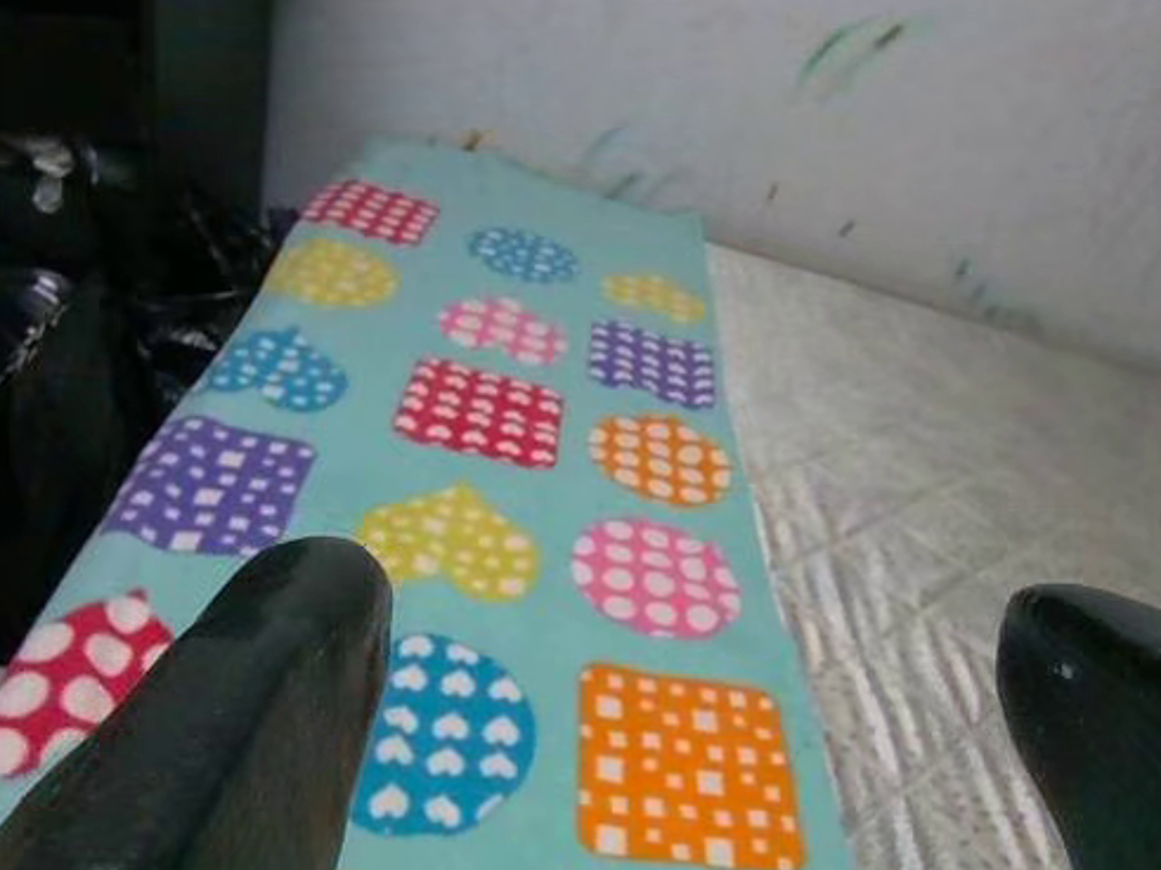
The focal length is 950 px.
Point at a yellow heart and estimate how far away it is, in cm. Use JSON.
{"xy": [448, 533], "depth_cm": 66.0}
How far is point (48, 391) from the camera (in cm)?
77.7
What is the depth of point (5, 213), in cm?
93.3
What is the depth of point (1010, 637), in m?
0.10
